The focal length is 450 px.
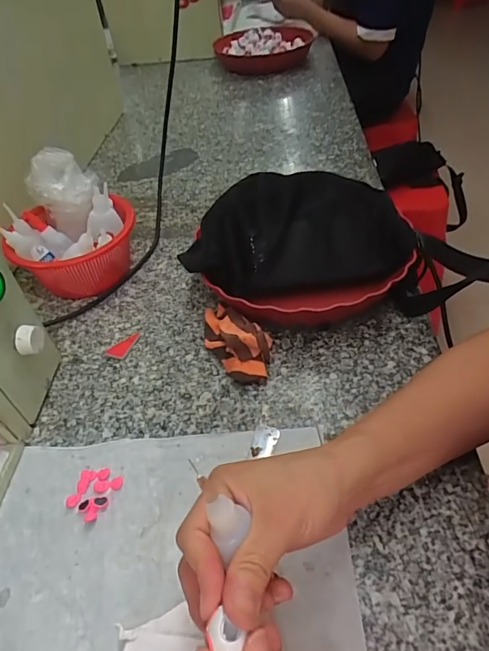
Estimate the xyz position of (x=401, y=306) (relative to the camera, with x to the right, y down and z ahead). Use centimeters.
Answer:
(17.3, -2.1, 49.2)

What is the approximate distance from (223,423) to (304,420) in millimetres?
74

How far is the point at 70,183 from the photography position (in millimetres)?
529

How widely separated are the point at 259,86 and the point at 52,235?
718 mm

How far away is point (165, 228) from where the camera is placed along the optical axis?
0.64 m

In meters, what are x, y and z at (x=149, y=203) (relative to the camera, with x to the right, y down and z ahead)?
(-0.147, -0.189, 0.690)

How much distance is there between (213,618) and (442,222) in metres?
1.13

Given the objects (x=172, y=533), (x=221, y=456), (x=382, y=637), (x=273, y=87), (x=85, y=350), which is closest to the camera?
(x=382, y=637)

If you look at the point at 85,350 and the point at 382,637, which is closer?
the point at 382,637

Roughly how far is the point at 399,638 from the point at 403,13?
4.605 ft

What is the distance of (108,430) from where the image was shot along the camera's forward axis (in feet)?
1.35

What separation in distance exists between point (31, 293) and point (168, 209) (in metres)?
0.23

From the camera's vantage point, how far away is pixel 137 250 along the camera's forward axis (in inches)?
23.82

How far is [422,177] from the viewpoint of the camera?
118.6 cm

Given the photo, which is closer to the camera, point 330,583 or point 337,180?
point 330,583

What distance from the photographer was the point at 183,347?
0.48m

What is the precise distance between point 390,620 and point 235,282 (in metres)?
0.32

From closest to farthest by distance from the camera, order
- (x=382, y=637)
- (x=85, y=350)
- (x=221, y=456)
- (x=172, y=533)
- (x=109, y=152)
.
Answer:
(x=382, y=637)
(x=172, y=533)
(x=221, y=456)
(x=85, y=350)
(x=109, y=152)

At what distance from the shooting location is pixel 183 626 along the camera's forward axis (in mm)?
296

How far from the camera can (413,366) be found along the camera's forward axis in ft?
1.43

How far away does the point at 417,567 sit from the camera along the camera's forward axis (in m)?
0.31

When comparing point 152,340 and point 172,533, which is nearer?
point 172,533

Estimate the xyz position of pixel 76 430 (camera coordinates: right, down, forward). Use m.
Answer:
(-0.157, 0.098, 0.416)
